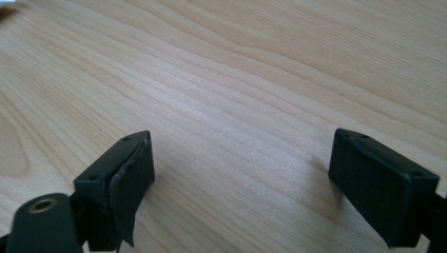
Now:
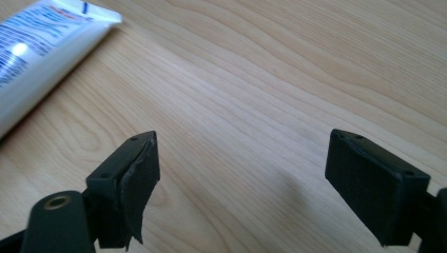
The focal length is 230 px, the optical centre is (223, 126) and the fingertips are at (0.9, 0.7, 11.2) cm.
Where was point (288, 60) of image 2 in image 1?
[187, 29]
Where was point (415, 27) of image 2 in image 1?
out of view
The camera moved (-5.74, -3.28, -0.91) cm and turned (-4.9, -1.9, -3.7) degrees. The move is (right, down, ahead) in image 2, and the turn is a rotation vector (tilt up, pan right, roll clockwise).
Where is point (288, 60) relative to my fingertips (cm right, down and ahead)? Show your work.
Same point in image 1: (187, 29)
Lens distortion: small
Without the rotation = (187, 29) rotated by (4.9, 1.9, 3.7) degrees = (201, 3)
Disparity in x = 201 - 288 = -87 px
Pixels from centre = 201 - 223 = -22 px
Depth = (focal length * move right - pixels from centre * move ahead) / disparity = (230 * (-5.74) - (-22) * (-0.91)) / (-87) = (-1320.2 - 20.02) / (-87) = -1340.22 / (-87) = 15.4 cm
Right of the camera = (x - centre x) * depth / focal length = (288 - 223) * 15.4 / 230 = 4.4 cm
Down from the camera = (y - centre y) * depth / focal length = (60 - 126) * 15.4 / 230 = -4.4 cm
From the fingertips = (right, down, depth) - fingertips = (4.4, -4.4, 15.4) - (0.9, 0.7, 11.2) = (3.5, -5.1, 4.2) cm
Between the fingers? no
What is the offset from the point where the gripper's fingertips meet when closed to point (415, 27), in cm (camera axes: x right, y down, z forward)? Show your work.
Same point in image 1: out of view, so can't triangulate
Depth ≈ 16.5 cm
Right of the camera ≈ 14.0 cm
Down from the camera ≈ -7.1 cm
From the fingertips = (right, down, depth) - fingertips = (14.0, -7.1, 16.5) - (0.9, 0.7, 11.2) = (13.1, -7.8, 5.3) cm
Between the fingers? no
